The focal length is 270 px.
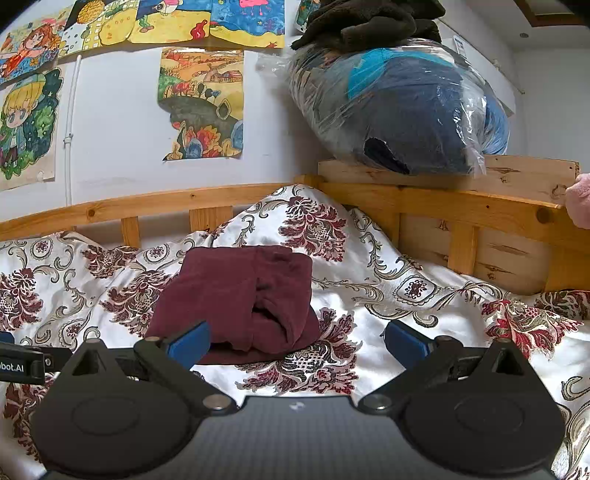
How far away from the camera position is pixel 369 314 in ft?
1.094

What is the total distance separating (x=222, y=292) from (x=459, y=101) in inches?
17.44

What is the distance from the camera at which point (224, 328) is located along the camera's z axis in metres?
0.300

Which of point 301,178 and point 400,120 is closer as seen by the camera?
point 400,120

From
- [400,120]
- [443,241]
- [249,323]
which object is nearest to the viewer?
[249,323]

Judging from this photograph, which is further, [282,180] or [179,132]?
[282,180]

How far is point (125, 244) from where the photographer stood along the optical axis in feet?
2.000

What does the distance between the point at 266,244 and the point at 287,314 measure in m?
0.250

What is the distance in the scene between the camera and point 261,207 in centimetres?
65.5

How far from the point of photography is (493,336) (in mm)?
197

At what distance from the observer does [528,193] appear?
0.301 m

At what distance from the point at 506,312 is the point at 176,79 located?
896mm

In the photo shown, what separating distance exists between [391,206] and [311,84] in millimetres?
359

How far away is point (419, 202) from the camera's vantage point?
1.561 feet

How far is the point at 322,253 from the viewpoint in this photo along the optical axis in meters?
0.539

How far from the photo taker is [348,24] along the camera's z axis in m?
0.478

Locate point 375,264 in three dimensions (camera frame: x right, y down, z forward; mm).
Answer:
(145, 16, 502)

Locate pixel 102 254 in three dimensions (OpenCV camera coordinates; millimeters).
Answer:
(-484, -4, 549)

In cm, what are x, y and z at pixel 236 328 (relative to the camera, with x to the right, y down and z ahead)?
(-7.1, 8.2, 30.0)

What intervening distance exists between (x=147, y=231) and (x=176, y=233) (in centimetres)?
8.2

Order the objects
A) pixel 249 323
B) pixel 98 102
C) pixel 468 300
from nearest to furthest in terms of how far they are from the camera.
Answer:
pixel 468 300 → pixel 249 323 → pixel 98 102

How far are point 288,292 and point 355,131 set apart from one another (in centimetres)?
35.4

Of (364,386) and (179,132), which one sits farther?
(179,132)
